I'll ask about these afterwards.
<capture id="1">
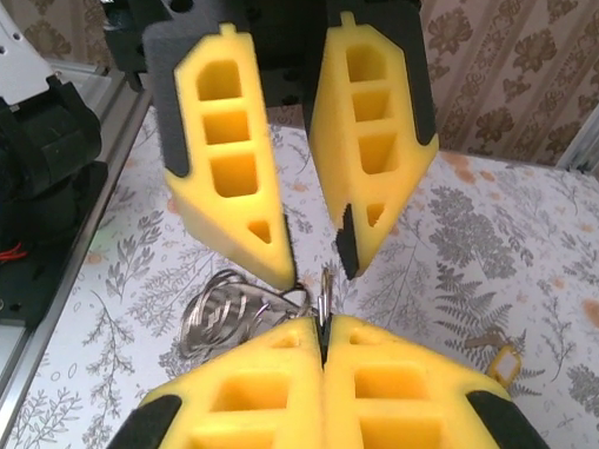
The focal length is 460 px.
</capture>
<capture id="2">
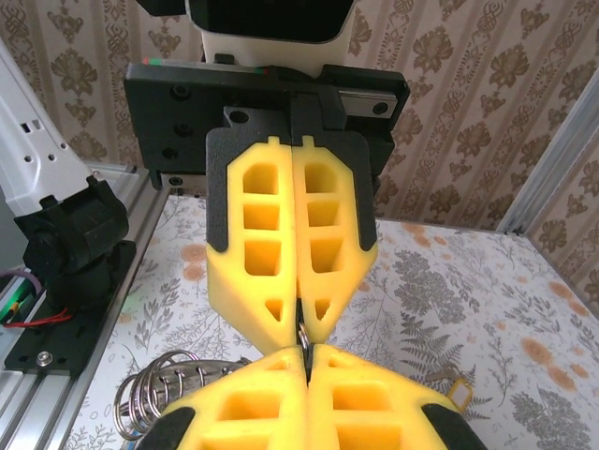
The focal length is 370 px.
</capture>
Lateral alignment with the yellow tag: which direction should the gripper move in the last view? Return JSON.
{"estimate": "right"}
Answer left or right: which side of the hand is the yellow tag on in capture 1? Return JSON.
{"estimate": "right"}
